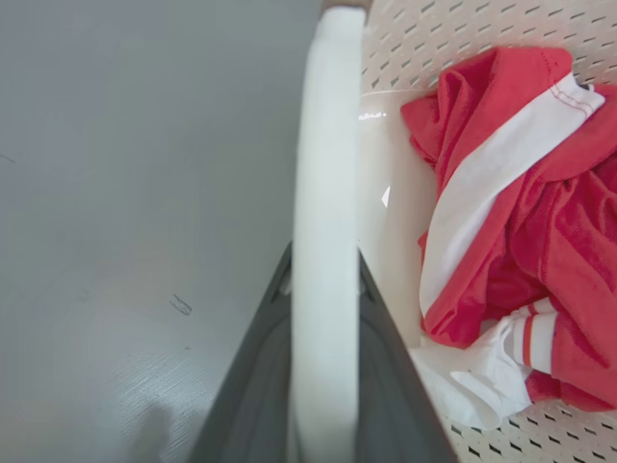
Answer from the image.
Query: How far from the camera would you say the spot at pixel (83, 13) is?
[A] 3 in [B] 13 in [C] 8 in [D] 5 in
Result: [B] 13 in
Query: how far apart the spot at pixel (430, 115) and the spot at pixel (75, 72)
[A] 21 in [B] 12 in
Result: [B] 12 in
Query: Find the depth of the spot at pixel (430, 115).
[A] 8 in [B] 2 in [C] 4 in [D] 1 in
Result: [A] 8 in
Query: Range to the spot at pixel (125, 452)?
[A] 7 in [B] 23 in [C] 13 in [D] 41 in
Result: [C] 13 in
